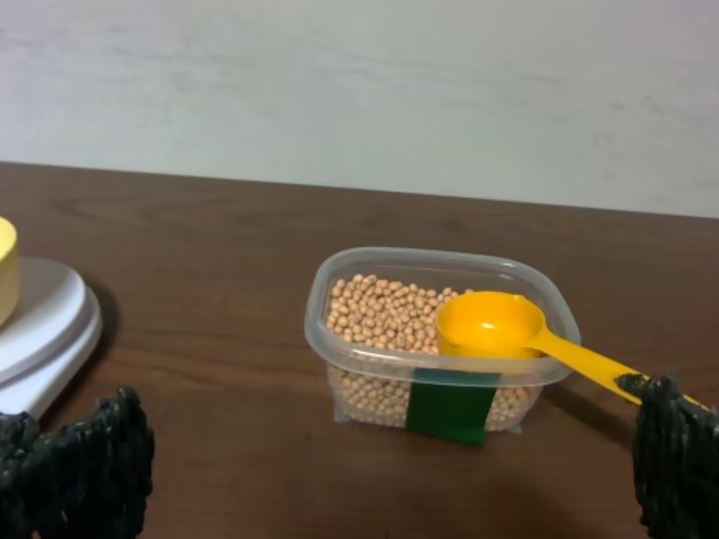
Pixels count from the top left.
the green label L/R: right
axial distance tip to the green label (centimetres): 15.0
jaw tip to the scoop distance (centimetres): 23.4
